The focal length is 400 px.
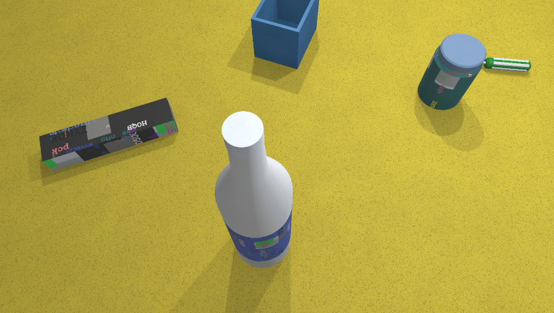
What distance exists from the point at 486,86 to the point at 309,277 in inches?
16.99

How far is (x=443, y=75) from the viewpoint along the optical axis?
577mm

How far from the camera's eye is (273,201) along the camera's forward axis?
0.362 metres

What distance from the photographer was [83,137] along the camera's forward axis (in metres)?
0.596

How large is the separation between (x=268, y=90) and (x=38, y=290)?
438 mm

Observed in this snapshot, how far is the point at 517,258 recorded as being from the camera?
21.26 inches

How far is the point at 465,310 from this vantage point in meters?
0.512

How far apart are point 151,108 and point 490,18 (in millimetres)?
618

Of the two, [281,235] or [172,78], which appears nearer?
[281,235]

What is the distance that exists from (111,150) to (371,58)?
0.453 m

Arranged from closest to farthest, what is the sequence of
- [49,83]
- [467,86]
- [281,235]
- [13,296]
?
[281,235] → [13,296] → [467,86] → [49,83]

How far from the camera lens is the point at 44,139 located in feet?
1.955

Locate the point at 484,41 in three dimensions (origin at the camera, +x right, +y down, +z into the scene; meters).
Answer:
(0.364, -0.202, 0.710)

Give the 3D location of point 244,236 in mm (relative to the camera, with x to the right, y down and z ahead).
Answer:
(-32, 81, 407)

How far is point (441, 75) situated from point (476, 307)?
0.317 m

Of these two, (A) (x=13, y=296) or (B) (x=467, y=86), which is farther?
(B) (x=467, y=86)

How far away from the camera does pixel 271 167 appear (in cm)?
35.3

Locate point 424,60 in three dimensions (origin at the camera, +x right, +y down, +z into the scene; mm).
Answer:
(253, -164, 693)

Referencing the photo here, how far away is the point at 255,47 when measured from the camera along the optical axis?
68.2 centimetres

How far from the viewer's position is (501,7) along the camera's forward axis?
746 mm

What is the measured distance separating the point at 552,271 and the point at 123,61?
28.62 inches

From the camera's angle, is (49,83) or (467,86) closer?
(467,86)

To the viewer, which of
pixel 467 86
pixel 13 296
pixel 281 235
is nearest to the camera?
pixel 281 235
